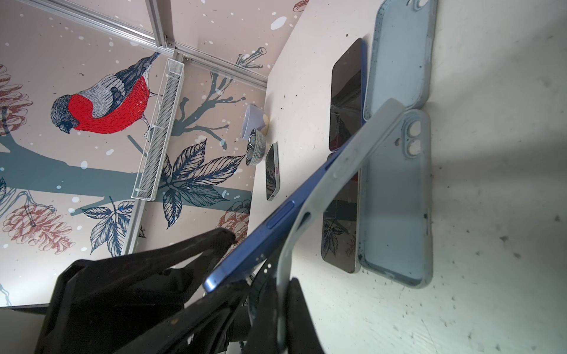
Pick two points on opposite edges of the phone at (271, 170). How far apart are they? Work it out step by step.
Real span ≈ 15.1 cm
Endpoints: (271, 145), (273, 198)
Span in pixels = √((273 − 271)² + (198 − 145)²) = 53 px
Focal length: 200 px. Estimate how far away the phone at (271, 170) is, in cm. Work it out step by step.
Depth = focal length × real span / span in pixels = 200 × 15.1 / 53 = 57.0 cm
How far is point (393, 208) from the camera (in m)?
0.198
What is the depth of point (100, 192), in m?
0.639
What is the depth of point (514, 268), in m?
0.120
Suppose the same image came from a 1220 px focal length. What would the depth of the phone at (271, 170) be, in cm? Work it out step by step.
Depth = focal length × real span / span in pixels = 1220 × 15.1 / 53 = 347.6 cm
